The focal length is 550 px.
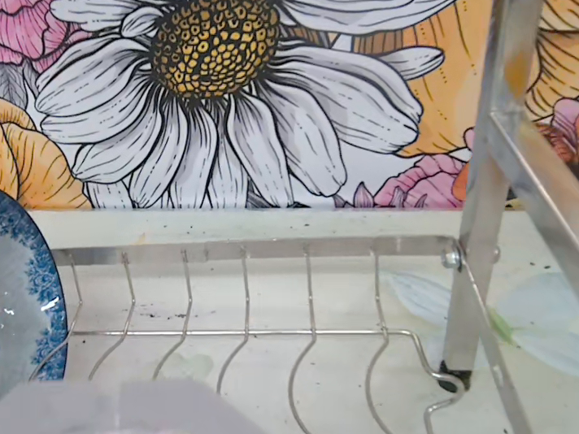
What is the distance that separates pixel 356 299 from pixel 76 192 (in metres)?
0.290

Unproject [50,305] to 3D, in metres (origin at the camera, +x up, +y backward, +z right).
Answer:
(-0.048, -0.287, -0.134)

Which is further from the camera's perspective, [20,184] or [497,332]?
[20,184]

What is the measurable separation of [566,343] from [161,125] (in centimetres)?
31.4

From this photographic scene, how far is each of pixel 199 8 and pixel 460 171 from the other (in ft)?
0.779

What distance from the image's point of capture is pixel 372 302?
389 millimetres

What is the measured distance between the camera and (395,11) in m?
0.422

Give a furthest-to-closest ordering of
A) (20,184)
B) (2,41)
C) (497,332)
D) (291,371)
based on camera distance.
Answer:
1. (20,184)
2. (2,41)
3. (497,332)
4. (291,371)

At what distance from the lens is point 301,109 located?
46.1cm

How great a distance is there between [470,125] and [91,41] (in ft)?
0.984

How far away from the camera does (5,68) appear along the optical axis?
44.7 centimetres

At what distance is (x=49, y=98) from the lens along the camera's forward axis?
461 millimetres

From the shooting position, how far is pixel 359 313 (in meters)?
0.382

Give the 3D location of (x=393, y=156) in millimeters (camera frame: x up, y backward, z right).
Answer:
(44, -483, 75)

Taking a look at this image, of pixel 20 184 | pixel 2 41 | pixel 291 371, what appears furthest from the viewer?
pixel 20 184

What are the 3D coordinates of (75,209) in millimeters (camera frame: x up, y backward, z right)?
(7, -529, -219)

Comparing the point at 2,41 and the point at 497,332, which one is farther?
the point at 2,41

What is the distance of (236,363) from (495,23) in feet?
0.708

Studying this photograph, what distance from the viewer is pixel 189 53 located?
438mm

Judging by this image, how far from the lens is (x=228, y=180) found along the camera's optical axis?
501 millimetres

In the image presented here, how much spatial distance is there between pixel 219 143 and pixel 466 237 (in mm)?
248

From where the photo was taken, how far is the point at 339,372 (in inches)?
13.45

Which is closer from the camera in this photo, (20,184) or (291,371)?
(291,371)
